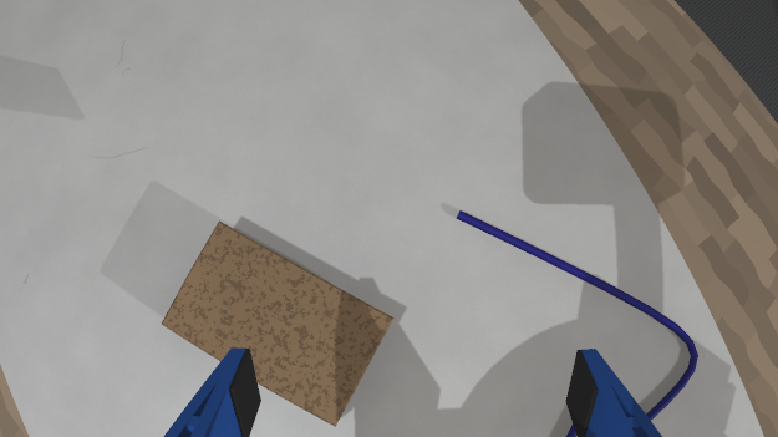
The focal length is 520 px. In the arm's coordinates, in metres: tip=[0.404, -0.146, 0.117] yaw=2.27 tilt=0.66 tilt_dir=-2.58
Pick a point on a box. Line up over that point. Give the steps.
Box: pixel (278, 321)
Going straight down, the gripper lands at: (390, 369)
Gap right in the picture ≈ -0.045 m
Gap up in the picture ≈ 0.018 m
Picture right, in the arm's axes = (cos(yaw), sin(yaw)) = (cos(2.27), sin(2.27)) = (-0.644, 0.765)
Picture up, in the arm's axes = (-sin(yaw), cos(yaw)) = (-0.765, -0.644)
Move = gap right × picture right + gap up × picture up = -0.045 × (-0.644, 0.765) + 0.018 × (-0.765, -0.644) = (0.015, -0.046) m
New position = tip + move = (0.404, -0.146) + (0.015, -0.046) = (0.419, -0.192) m
Length of the move = √(0.015² + (-0.046)²) = 0.048 m
Lined up before the move (within 0.02 m)? 0.048 ≥ 0.02, so no
